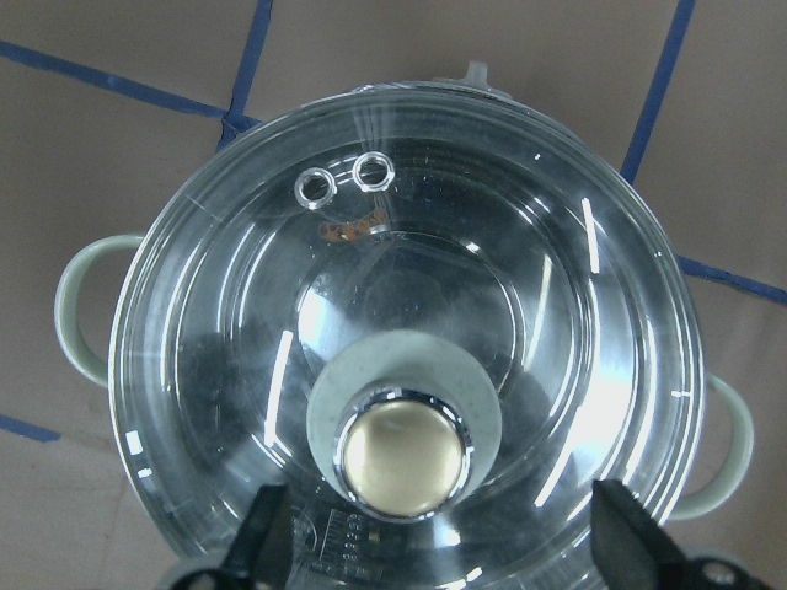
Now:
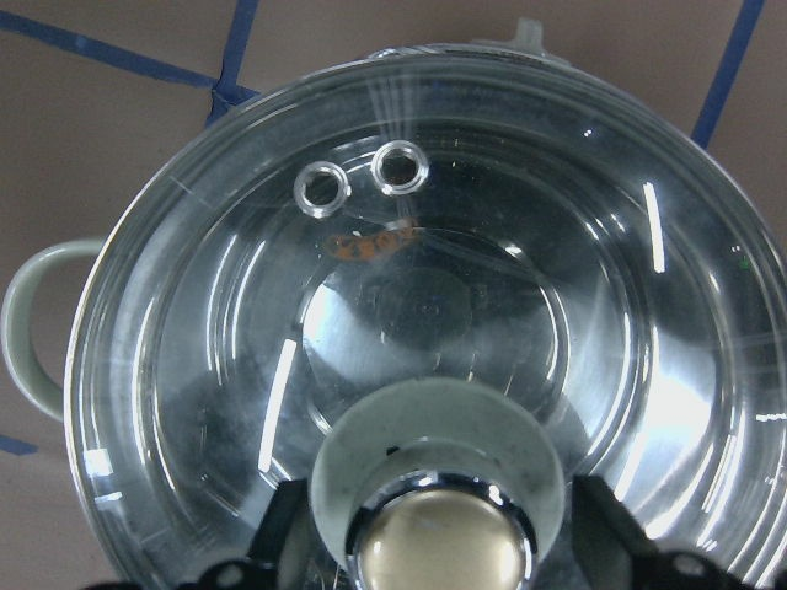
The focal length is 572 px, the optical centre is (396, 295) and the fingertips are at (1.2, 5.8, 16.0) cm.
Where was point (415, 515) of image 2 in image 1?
[383, 420]
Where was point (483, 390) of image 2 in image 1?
[438, 339]
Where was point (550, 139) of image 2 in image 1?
[492, 154]
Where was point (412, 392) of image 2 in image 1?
[383, 340]
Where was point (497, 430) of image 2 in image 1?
[448, 369]
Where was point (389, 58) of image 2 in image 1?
[366, 92]
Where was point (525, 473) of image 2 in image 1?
[470, 402]
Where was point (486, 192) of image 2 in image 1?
[450, 200]
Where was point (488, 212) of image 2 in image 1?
[453, 217]
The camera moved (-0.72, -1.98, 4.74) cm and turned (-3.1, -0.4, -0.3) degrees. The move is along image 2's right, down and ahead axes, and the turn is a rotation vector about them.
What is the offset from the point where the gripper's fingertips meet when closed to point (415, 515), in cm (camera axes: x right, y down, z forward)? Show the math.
Match in image 1: (383, 420)
Lens distortion: small
Corrected for the turn = (383, 420) rotated by (3.1, 0.4, 0.3) degrees = (387, 388)
Shift in y = 388 − 515 = -127 px
Pixels from centre = 388 − 295 = 93 px
Depth = (focal length × move down − pixels from centre × move ahead) ÷ shift = (572 × (-1.98) − 93 × 4.74) ÷ (-127) = (-1132.56 − 440.82) ÷ (-127) = -1573.38 ÷ (-127) = 12.4 cm
Right of the camera = (x − centre x) × depth ÷ focal length = (415 − 396) × 12.4 ÷ 572 = 0.4 cm
Down from the camera = (y − centre y) × depth ÷ focal length = (515 − 295) × 12.4 ÷ 572 = 4.8 cm
From the fingertips = (right, down, depth) − fingertips = (0.4, 4.8, 12.4) − (1.2, 5.8, 16.0) = (-0.8, -1.0, -3.6) cm
Is that point where the fingertips would close? maybe
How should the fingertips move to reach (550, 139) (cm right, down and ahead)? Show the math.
Match in image 1: (492, 154)
Lens distortion: small
Corrected for the turn = (492, 154) rotated by (3.1, 0.4, 0.3) degrees = (498, 121)
Shift in x = 498 − 550 = -52 px
Pixels from centre = 498 − 396 = 102 px
Depth = (focal length × move right − pixels from centre × move ahead) ÷ shift = (572 × (-0.72) − 102 × 4.74) ÷ (-52) = (-411.84 − 483.48) ÷ (-52) = -895.32 ÷ (-52) = 17.2 cm
Right of the camera = (x − centre x) × depth ÷ focal length = (550 − 396) × 17.2 ÷ 572 = 4.6 cm
Down from the camera = (y − centre y) × depth ÷ focal length = (139 − 295) × 17.2 ÷ 572 = -4.7 cm
From the fingertips = (right, down, depth) − fingertips = (4.6, -4.7, 17.2) − (1.2, 5.8, 16.0) = (3.4, -10.5, 1.2) cm
Is that point where the fingertips would close? no
